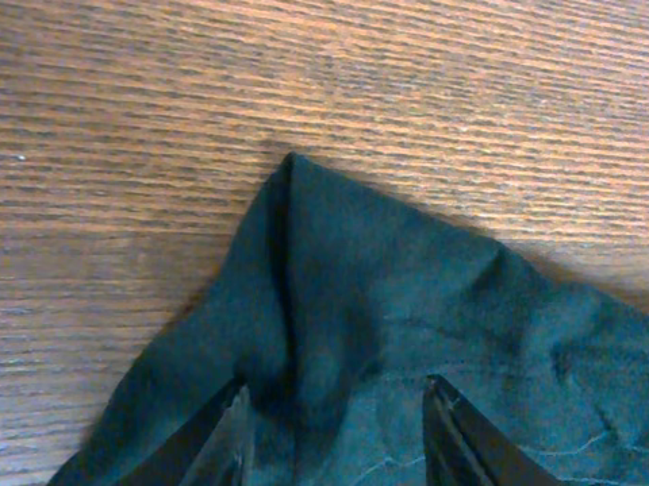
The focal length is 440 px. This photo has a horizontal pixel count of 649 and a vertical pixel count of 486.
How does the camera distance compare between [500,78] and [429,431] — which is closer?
[429,431]

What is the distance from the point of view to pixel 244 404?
8.8 cm

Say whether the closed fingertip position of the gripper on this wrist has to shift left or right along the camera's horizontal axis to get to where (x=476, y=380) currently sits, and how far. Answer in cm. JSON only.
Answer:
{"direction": "right", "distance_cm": 3.7}

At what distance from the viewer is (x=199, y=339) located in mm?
97

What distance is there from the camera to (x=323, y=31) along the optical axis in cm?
10.3

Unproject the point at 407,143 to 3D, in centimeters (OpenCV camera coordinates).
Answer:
(2.1, -2.5, 10.9)

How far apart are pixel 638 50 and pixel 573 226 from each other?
0.054 m

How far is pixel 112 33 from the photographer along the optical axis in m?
0.093

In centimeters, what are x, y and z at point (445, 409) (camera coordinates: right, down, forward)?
(2.1, 2.9, 7.5)

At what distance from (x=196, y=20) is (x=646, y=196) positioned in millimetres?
133

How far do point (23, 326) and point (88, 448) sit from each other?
0.098 ft

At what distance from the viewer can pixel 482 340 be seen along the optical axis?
0.365 feet

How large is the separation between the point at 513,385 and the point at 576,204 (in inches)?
2.12

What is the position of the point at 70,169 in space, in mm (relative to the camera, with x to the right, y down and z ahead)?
(-54, -16, 94)

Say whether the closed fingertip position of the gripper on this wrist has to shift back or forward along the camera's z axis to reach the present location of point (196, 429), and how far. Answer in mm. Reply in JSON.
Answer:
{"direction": "back", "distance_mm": 25}

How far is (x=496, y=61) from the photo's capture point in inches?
4.43

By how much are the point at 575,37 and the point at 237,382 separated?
124 mm

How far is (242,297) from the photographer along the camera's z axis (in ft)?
0.326

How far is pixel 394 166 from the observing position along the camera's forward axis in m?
0.109

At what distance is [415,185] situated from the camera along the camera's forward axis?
111mm

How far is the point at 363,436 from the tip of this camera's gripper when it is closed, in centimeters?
1.7

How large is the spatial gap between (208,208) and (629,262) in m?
0.121

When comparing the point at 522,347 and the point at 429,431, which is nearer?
the point at 429,431

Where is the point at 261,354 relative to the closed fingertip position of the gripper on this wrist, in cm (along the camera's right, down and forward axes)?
(-1.7, -0.8, 0.6)
